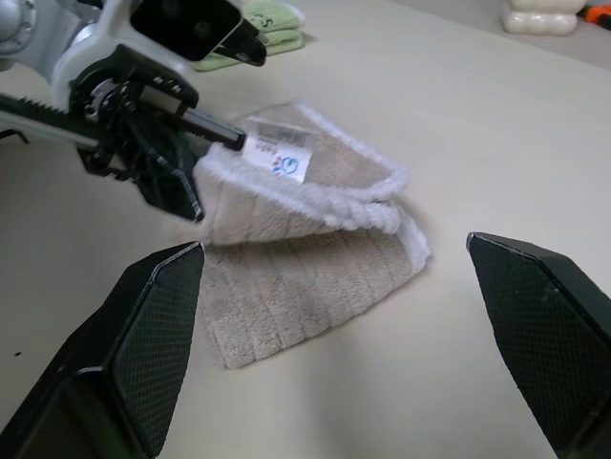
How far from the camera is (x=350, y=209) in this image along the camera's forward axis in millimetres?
171

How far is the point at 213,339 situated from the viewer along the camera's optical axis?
0.584 ft

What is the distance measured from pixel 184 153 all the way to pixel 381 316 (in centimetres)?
11.7

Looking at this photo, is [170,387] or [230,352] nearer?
[170,387]

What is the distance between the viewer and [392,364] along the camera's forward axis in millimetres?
166

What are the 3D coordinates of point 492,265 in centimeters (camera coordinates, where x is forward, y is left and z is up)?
(9.0, -4.6, -0.9)

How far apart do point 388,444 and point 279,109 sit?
220 millimetres

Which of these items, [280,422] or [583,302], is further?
[280,422]

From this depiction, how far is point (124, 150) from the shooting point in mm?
159

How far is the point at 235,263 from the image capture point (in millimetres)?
204

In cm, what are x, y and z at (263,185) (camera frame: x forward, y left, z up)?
(15.2, 1.5, 1.7)

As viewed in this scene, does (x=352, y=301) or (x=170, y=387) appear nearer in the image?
(x=170, y=387)

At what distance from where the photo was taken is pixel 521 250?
8.0 centimetres

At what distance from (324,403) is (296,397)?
0.039 ft

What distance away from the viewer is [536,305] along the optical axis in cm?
7.3

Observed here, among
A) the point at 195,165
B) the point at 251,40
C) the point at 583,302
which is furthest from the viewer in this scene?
the point at 251,40

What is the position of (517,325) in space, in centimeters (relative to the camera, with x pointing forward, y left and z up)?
(7.9, -4.6, -2.1)

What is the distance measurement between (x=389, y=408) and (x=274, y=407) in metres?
0.046

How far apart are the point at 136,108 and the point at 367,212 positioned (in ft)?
0.363

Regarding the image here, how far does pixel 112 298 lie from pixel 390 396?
0.415 ft

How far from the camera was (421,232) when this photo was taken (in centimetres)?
21.7

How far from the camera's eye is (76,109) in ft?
0.554

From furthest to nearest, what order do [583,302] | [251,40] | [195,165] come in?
1. [251,40]
2. [195,165]
3. [583,302]
